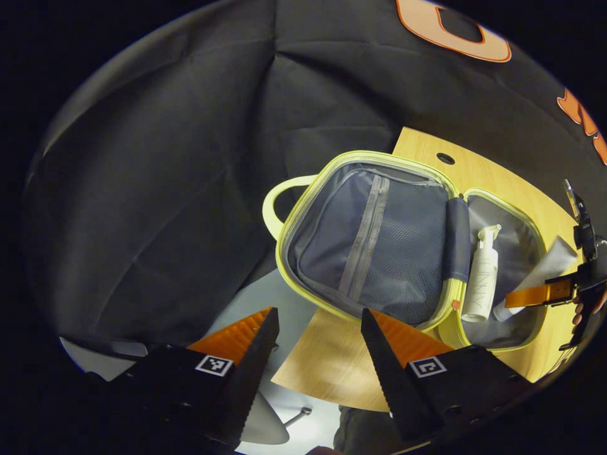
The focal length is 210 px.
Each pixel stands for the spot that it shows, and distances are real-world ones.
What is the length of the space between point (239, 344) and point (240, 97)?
0.585 meters

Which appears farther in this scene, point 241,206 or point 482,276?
point 241,206

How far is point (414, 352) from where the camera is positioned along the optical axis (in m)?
0.073

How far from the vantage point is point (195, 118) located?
360mm

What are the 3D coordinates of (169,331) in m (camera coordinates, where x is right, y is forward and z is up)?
(-0.607, 0.634, -0.510)

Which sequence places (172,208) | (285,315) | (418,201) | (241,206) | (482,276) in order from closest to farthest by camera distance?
(482,276) < (418,201) < (172,208) < (241,206) < (285,315)

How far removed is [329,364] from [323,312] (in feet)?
0.279

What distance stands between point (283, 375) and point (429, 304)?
0.216 m

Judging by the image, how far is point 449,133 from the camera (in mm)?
464

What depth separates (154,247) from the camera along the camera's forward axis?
1.499ft

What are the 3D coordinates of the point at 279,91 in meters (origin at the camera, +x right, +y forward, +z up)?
(-0.084, 0.474, 0.462)

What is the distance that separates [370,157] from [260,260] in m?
0.832

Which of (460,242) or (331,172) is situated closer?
(460,242)

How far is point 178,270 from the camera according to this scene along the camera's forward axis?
57.6 centimetres

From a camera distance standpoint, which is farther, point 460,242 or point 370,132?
point 370,132

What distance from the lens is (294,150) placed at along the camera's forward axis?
68.5cm

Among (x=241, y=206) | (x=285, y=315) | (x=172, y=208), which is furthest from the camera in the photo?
(x=285, y=315)

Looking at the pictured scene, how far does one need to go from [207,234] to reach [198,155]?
0.301m

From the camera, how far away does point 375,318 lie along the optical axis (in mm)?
120

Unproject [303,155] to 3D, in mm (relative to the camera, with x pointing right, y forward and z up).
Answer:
(-5, 710, 303)

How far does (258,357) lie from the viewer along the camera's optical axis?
0.282 ft

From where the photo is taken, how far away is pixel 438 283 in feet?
0.662

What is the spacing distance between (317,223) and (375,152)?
194 millimetres
